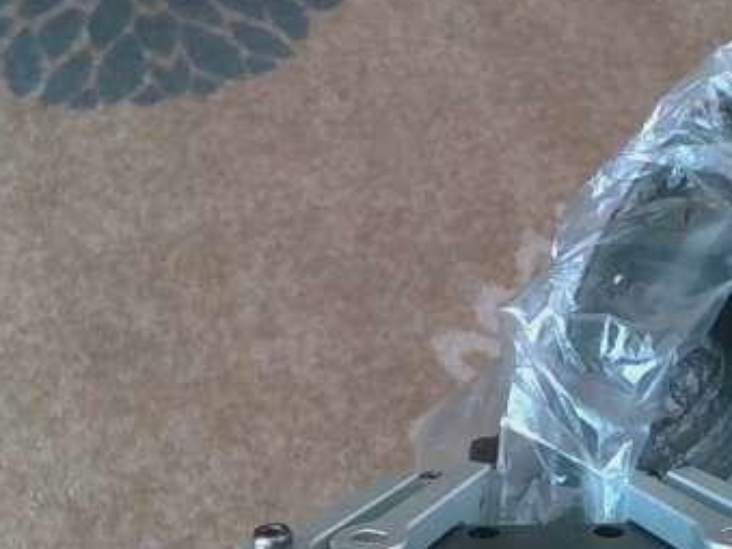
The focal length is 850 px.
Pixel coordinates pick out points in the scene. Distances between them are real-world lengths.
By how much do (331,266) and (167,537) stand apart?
7.47 inches

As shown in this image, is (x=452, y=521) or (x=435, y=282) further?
(x=435, y=282)

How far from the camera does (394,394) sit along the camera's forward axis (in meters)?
0.53

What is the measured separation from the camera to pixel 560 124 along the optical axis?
0.63 metres

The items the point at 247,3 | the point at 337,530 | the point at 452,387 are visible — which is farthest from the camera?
the point at 247,3

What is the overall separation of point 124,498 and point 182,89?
28.9 centimetres

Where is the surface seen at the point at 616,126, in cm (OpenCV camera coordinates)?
(19.2, -11.4, 63.3)

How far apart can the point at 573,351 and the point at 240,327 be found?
0.41m

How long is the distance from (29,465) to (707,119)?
1.447 feet

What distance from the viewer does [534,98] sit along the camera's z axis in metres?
0.64

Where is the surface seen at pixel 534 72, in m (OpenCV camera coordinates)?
(0.132, -0.159, 0.654)

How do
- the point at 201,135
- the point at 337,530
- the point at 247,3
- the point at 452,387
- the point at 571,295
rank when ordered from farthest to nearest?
the point at 247,3, the point at 201,135, the point at 452,387, the point at 571,295, the point at 337,530

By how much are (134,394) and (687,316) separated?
41.9 cm

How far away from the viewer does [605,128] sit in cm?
63.2

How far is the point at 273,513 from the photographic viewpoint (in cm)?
49.2

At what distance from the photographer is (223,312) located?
0.55m

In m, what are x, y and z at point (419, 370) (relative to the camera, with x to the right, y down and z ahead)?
(0.035, 0.060, 0.535)

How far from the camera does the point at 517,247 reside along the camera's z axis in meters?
0.58

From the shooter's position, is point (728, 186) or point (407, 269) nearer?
point (728, 186)

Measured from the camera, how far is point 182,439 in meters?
0.51

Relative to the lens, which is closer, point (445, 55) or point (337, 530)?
point (337, 530)

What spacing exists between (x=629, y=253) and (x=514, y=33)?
1.814 ft

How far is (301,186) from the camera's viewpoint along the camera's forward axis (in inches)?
23.42
